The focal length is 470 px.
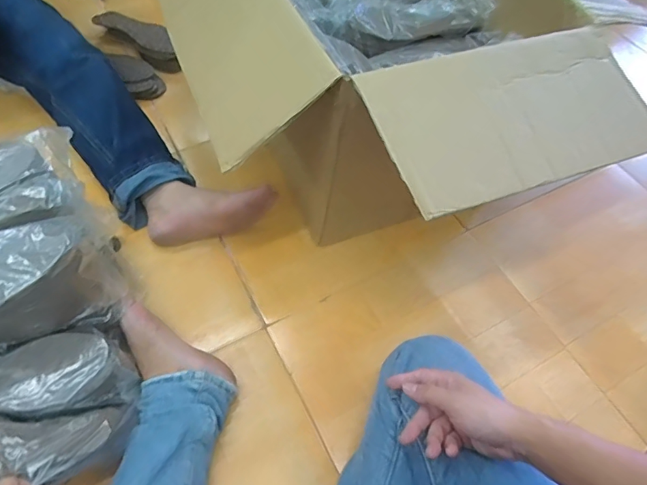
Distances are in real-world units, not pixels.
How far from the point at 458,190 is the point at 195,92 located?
384mm

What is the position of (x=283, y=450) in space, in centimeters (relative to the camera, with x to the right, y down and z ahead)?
(-5.5, 27.3, 64.7)

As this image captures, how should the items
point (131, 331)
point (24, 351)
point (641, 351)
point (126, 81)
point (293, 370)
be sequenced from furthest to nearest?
1. point (126, 81)
2. point (641, 351)
3. point (293, 370)
4. point (131, 331)
5. point (24, 351)

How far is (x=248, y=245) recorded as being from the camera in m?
0.809

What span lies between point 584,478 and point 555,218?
53.8 cm

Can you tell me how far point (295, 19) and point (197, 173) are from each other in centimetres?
42.8

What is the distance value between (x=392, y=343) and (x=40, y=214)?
19.78 inches

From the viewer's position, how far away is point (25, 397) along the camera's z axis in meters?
0.533

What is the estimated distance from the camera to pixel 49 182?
21.28 inches

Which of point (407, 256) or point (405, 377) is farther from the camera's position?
point (407, 256)

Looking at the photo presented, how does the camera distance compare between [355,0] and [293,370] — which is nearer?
[293,370]

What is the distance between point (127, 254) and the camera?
0.779 m

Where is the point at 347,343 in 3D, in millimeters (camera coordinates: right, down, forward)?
(34, 149, 725)

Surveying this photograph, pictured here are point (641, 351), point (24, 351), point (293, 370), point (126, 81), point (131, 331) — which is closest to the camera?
point (24, 351)

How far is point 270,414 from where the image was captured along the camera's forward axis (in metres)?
0.668

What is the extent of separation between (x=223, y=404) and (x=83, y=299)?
22.0 cm

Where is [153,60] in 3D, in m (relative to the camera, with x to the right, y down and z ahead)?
(-0.376, -0.403, 1.002)

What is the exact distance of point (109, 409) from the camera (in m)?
0.543

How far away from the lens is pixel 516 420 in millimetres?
480

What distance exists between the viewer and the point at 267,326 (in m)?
0.731

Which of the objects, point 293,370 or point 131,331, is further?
point 293,370

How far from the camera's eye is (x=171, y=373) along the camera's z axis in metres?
0.613

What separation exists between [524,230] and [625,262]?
180 millimetres
